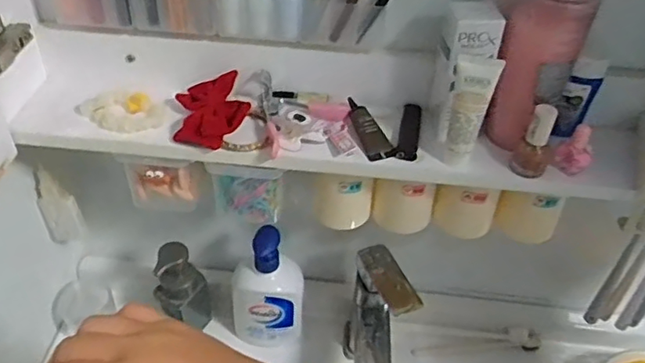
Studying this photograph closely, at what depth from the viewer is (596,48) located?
29.24 inches

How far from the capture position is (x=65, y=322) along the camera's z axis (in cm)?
73.7

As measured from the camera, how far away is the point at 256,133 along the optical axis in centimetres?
54.4

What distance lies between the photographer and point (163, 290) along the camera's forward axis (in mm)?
704

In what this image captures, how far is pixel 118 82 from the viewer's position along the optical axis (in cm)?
57.4

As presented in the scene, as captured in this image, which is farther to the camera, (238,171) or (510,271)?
(510,271)

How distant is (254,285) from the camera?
2.296 ft

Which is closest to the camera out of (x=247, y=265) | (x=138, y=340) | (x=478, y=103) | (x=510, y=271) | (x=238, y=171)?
(x=138, y=340)

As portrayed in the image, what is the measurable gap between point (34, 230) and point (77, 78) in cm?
31.4

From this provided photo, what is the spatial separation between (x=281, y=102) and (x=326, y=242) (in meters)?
0.290

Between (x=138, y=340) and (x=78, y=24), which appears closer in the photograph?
(x=138, y=340)

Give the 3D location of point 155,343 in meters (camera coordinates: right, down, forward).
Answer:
(-0.085, 0.082, 0.294)

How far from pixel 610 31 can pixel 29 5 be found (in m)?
0.656

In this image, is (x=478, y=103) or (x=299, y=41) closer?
(x=478, y=103)

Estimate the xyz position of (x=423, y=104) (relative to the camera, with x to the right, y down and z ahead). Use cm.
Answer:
(10.5, -8.1, 58.9)

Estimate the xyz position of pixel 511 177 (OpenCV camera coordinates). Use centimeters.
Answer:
(17.2, -0.5, 52.5)

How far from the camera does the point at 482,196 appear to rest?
569mm

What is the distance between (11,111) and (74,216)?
0.166 metres

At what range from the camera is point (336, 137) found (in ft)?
1.759

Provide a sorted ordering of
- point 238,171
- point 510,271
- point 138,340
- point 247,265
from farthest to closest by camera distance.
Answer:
1. point 510,271
2. point 247,265
3. point 238,171
4. point 138,340

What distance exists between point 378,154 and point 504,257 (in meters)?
0.349

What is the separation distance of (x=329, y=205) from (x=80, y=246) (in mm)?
405

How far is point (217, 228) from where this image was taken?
80.9 cm
